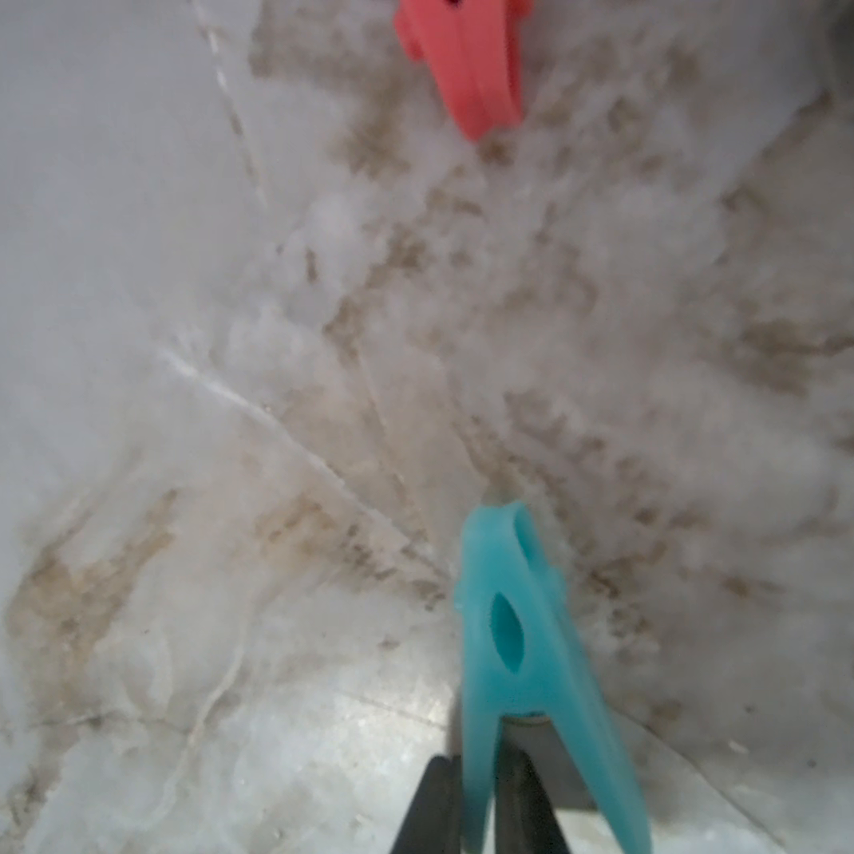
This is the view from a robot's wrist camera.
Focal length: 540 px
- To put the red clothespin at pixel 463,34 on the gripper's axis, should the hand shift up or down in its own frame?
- Up.
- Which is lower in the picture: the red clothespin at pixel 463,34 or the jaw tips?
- The jaw tips.
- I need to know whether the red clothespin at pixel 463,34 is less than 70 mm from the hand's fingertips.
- Nope.
